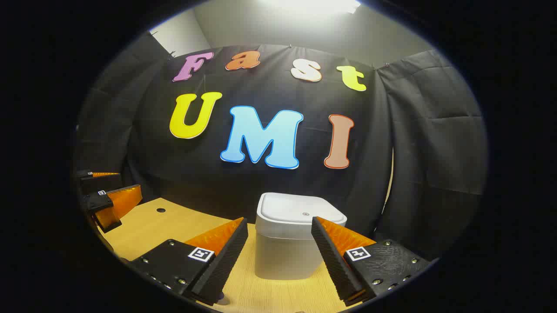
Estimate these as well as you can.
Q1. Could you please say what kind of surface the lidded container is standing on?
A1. A light wooden tabletop

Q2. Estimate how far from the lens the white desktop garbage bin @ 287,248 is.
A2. 22.9 cm

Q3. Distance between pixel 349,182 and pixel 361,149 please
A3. 22.5 cm

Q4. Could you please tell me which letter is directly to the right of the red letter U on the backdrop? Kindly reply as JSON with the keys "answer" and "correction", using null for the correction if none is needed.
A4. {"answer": "M", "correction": "The letter U is yellow, not red."}

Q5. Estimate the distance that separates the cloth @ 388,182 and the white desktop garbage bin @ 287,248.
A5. 74.2 cm

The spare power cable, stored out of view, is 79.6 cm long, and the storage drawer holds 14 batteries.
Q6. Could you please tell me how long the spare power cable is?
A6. 79.6 cm

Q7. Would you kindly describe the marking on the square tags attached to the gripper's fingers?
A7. Each tag has a black-and-white, blocky pattern like a fiducial marker.

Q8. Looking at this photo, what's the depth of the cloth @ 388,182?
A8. 62.1 cm

